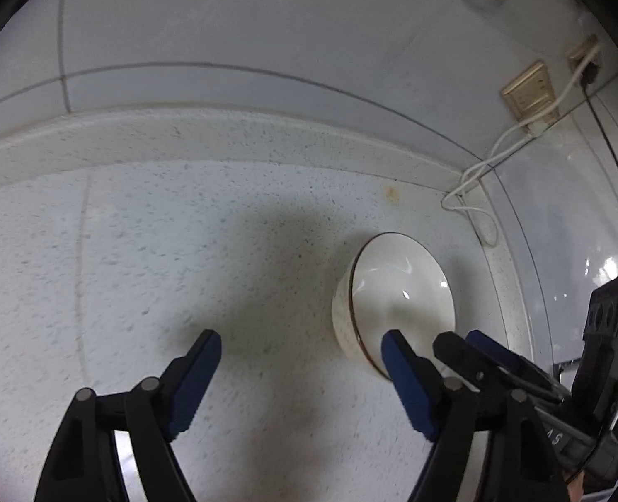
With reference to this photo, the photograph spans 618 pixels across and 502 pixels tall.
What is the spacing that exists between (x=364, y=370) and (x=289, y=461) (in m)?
0.094

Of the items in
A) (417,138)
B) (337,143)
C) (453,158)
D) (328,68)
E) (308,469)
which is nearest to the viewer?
(308,469)

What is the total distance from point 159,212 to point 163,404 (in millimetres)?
144

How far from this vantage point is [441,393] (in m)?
0.067

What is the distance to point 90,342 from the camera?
0.109 m

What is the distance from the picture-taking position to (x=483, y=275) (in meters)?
0.341

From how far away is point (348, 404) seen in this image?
169 mm

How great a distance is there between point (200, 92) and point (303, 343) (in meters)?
0.201

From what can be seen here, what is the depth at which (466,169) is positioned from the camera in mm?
337

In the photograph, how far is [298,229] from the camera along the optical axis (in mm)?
211

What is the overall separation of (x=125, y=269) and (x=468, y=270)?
0.396 metres

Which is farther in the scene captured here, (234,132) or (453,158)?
(453,158)

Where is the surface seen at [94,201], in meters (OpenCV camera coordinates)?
(-0.164, -0.040, 0.141)

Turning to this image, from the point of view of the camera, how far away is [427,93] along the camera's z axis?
0.192 meters

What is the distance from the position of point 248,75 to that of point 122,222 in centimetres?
13.9

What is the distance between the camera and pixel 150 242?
0.502ft

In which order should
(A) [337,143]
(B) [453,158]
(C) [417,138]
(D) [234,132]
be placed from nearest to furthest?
(D) [234,132], (A) [337,143], (C) [417,138], (B) [453,158]

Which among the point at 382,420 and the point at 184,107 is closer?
the point at 184,107

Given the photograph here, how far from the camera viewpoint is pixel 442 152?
290mm

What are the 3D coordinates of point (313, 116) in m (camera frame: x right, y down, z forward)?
(0.004, -0.119, 0.203)

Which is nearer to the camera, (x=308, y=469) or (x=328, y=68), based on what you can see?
(x=308, y=469)

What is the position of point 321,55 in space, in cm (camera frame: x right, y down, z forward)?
(1.0, -14.3, 14.6)

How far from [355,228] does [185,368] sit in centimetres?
19.6
